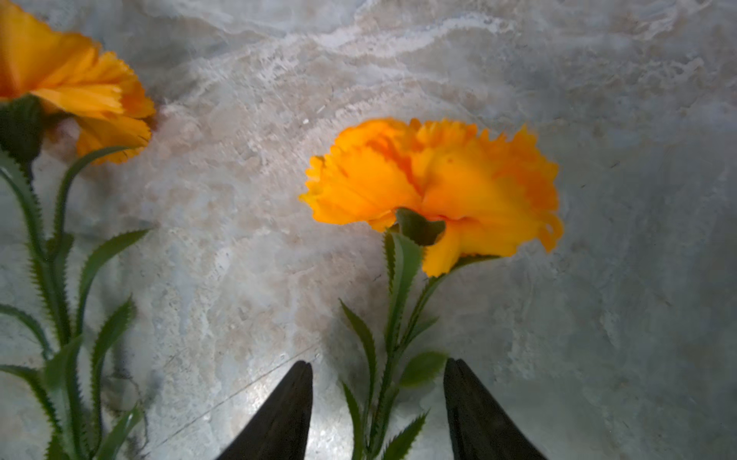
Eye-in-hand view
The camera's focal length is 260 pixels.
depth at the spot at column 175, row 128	11 cm
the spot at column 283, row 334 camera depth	11 cm
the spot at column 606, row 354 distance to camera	12 cm
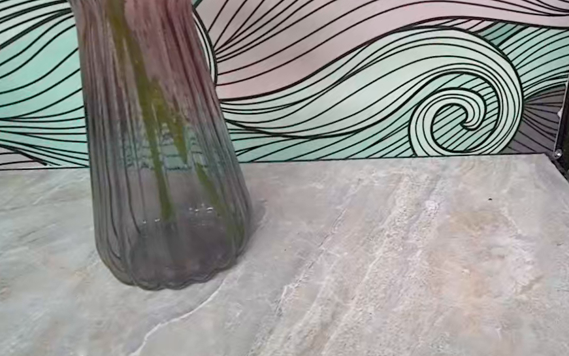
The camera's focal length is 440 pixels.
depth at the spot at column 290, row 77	52 cm
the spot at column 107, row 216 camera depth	36 cm
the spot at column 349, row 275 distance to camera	35 cm
